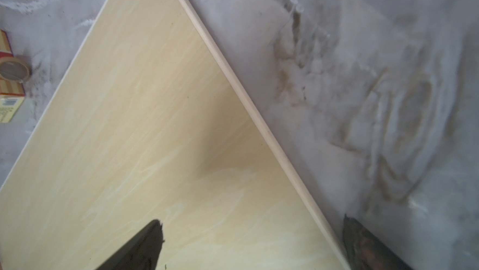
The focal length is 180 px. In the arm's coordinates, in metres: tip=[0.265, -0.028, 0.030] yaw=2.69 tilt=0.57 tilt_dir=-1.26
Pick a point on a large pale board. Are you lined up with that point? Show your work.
Large pale board: pixel (146, 145)
Spot straight below the gripper: (264, 213)
Gap right in the image: about -0.100 m
Gap up in the image: about 0.032 m
Image right, in the arm's axes = (cos(yaw), sin(yaw)) = (cos(2.69), sin(2.69)) = (-0.900, 0.436)
Image up, in the arm's axes = (-sin(yaw), cos(yaw)) = (-0.436, -0.900)
Move = gap right * image right + gap up * image up = -0.100 * (-0.900, 0.436) + 0.032 * (-0.436, -0.900) = (0.076, -0.072) m
New position = tip + move = (0.265, -0.028) + (0.076, -0.072) = (0.341, -0.100) m
Length of the move = sqrt(0.076^2 + (-0.072)^2) = 0.105 m
Lined up (within 0.02 m)? 0.105 >= 0.02, so no
